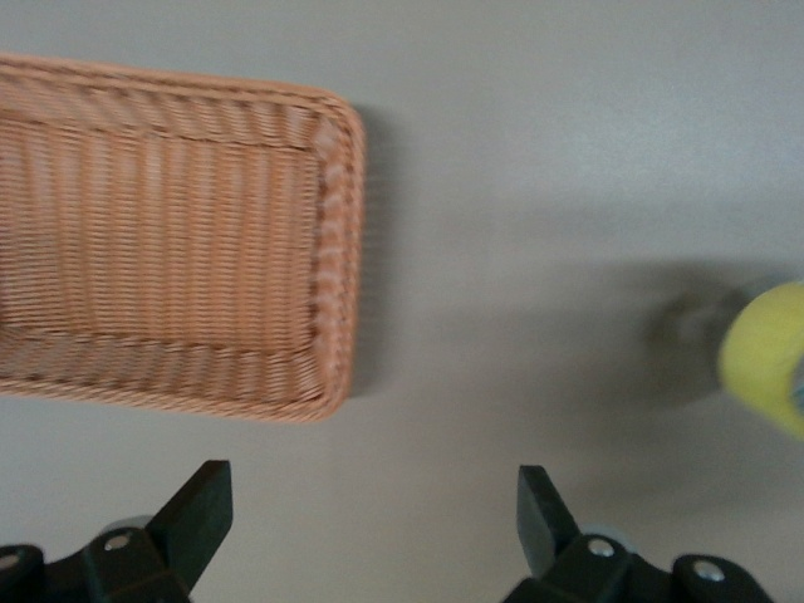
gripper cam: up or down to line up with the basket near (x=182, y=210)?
up
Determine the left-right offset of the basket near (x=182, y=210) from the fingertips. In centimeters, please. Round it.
17 centimetres to the left
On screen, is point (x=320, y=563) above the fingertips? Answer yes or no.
no
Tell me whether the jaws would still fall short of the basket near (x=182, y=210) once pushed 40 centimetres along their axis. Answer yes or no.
no
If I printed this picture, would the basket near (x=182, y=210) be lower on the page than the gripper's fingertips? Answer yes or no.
no
